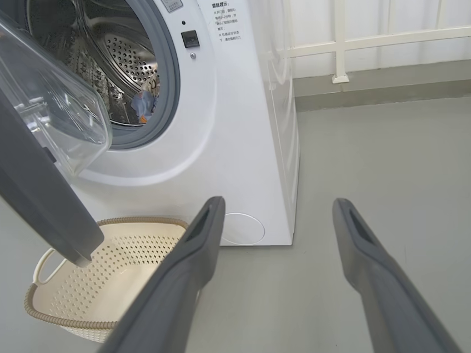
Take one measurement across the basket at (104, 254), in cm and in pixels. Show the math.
True span: about 22.5 cm
Opposite edges: (54, 323), (133, 217)
Apparent span = sqrt((133 - 54)^2 + (323 - 217)^2) = 132 px
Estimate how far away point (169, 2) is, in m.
0.356
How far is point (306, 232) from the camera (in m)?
0.642
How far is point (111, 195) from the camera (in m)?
0.563
